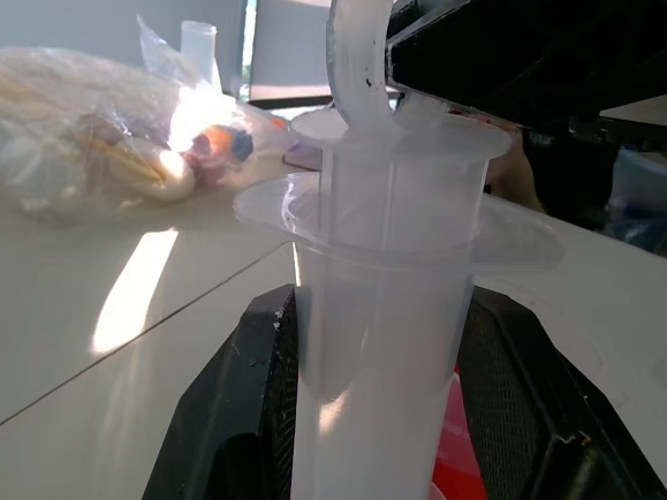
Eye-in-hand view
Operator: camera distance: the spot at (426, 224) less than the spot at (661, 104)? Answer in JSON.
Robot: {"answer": true}
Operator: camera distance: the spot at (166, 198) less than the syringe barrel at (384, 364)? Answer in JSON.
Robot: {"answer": false}
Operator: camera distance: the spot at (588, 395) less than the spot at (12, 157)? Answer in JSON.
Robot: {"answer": true}
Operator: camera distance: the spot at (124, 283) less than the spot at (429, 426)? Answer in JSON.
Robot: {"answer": false}
